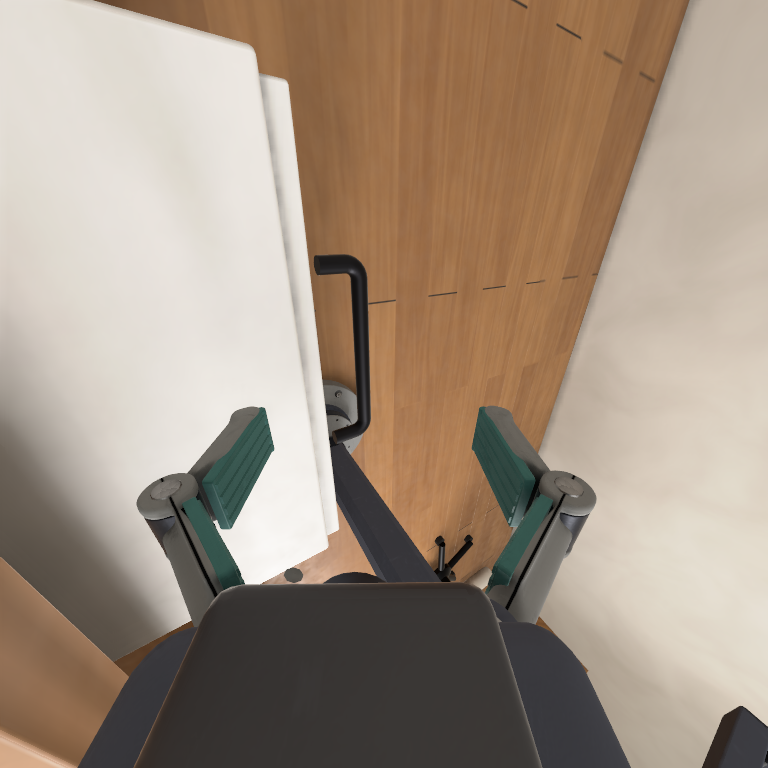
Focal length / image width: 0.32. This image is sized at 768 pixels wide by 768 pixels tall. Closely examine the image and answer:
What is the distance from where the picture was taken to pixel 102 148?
107mm

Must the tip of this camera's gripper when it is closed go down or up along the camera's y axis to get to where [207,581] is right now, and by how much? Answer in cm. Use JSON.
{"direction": "down", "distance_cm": 2.5}

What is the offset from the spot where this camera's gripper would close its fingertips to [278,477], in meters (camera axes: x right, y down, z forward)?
(-0.073, 0.049, 0.076)

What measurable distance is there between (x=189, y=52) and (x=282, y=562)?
318 millimetres

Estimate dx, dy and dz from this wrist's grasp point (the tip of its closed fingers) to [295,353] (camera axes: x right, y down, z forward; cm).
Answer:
(-5.1, -4.0, 4.4)

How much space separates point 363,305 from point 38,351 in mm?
180

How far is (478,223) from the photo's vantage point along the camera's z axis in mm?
1005

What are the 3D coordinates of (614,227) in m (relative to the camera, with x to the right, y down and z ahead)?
(1.175, -0.798, 1.446)

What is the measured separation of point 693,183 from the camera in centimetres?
119.0

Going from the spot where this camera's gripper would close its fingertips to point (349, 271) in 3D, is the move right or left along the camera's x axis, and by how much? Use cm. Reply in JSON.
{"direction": "left", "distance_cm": 2.1}

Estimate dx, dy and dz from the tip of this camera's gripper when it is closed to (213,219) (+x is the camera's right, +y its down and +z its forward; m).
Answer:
(-0.074, -0.097, -0.003)

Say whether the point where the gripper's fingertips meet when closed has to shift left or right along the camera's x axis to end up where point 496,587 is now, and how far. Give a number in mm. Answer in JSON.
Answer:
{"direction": "right", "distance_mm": 33}

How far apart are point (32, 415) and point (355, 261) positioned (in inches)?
7.68

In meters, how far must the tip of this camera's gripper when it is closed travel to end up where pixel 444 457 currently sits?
1.46

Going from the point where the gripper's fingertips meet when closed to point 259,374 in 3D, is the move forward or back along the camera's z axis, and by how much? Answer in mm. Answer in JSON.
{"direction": "forward", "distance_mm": 37}

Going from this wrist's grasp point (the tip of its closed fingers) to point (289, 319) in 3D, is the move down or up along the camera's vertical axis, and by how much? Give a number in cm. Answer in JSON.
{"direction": "up", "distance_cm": 5.9}

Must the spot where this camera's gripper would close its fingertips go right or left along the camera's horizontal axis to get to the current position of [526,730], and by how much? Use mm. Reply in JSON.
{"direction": "right", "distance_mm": 17}

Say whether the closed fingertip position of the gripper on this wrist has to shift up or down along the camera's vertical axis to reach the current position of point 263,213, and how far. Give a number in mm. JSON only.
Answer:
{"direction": "up", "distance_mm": 105}

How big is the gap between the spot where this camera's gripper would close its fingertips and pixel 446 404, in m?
1.24

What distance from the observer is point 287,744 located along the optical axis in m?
0.02
